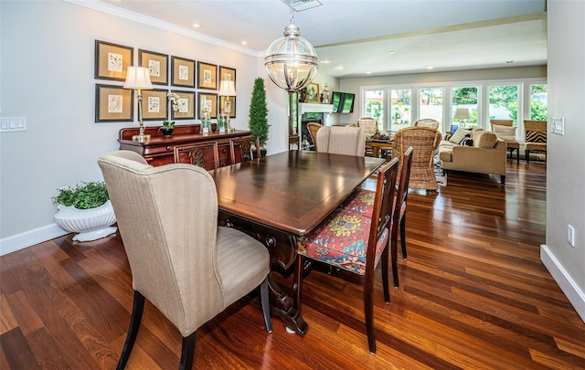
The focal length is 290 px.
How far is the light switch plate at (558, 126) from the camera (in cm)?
201.8
